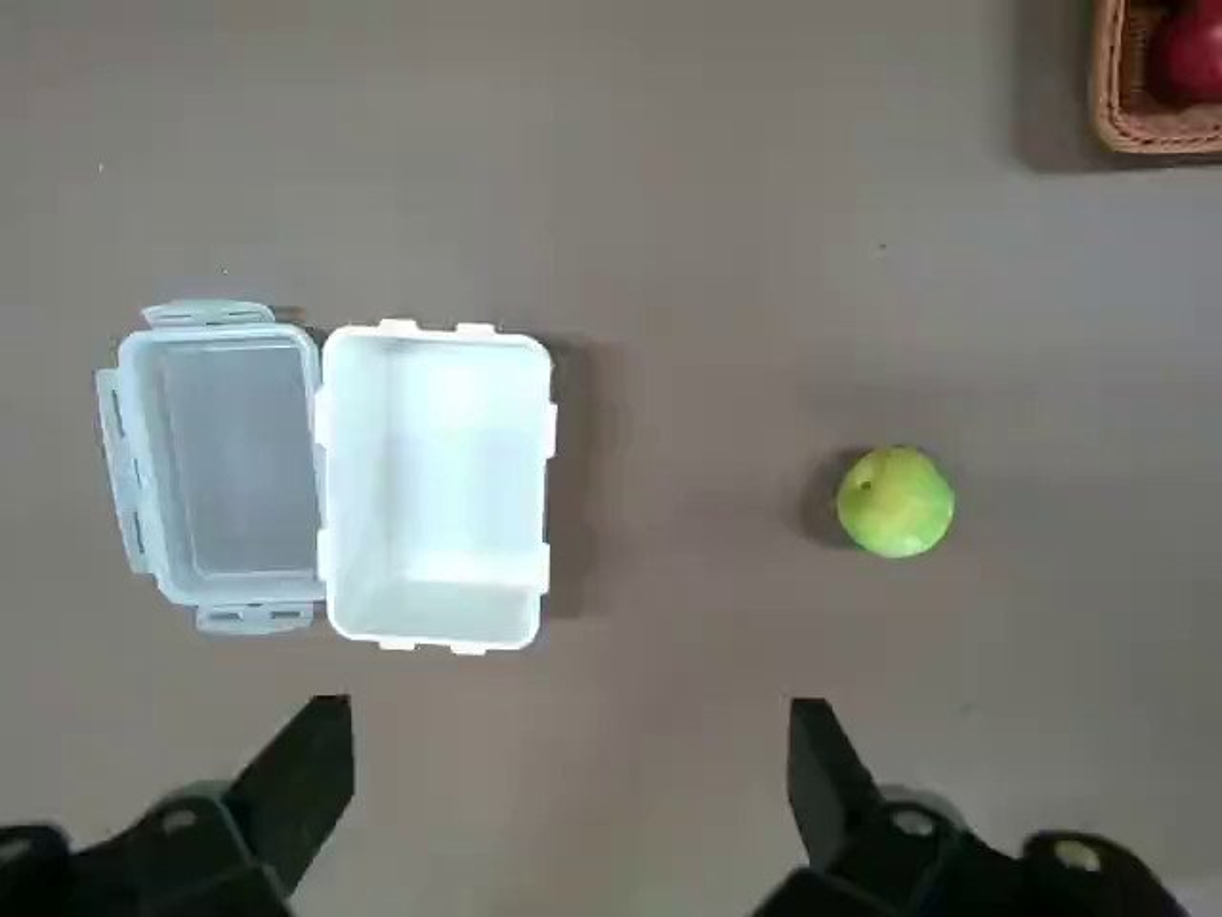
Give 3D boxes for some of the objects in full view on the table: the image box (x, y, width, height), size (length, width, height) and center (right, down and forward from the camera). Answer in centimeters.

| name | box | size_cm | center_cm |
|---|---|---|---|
| green apple | [836, 445, 119, 113] | [8.0, 7.8, 5.7] | [21.4, 3.2, 57.2] |
| white plastic container | [97, 300, 459, 353] | [36.4, 25.7, 10.2] | [-22.6, 2.1, 55.4] |

